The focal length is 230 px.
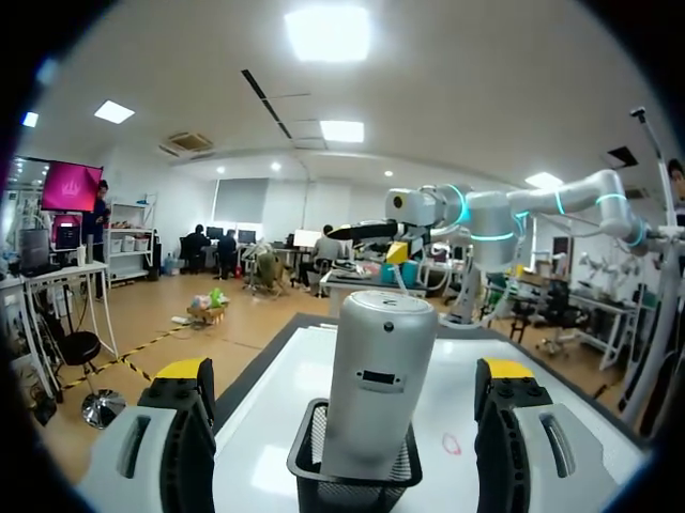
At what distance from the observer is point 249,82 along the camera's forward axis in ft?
5.337

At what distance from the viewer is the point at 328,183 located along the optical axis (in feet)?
15.784

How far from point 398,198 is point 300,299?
3.472 m

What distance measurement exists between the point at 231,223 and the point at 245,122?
2.797 meters

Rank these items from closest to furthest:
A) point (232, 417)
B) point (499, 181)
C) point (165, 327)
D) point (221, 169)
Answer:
point (232, 417) < point (165, 327) < point (499, 181) < point (221, 169)

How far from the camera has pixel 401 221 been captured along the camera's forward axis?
410 mm

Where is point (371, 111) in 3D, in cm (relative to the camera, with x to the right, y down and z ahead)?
(29.4, -187.8, 231.1)

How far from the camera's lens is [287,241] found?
478.6 cm

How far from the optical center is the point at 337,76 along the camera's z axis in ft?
5.421

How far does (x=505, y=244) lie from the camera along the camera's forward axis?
39.1cm

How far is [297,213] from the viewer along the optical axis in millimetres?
4835

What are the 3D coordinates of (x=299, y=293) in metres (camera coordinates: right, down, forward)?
(-0.907, 0.539, 4.126)

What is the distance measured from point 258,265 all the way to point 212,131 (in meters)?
2.402

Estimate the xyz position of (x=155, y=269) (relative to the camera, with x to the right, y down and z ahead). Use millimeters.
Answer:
(-3875, 109, 3350)

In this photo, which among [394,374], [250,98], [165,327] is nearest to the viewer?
[394,374]

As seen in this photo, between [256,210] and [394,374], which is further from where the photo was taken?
[256,210]

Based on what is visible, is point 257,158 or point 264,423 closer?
point 264,423

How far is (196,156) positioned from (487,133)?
5174 millimetres

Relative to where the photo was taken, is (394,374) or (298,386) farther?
(298,386)

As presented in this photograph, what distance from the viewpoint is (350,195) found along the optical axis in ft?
15.760

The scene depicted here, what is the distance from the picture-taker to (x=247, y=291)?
3771 mm

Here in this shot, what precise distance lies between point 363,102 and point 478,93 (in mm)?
1298

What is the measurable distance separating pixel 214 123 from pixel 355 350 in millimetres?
3707
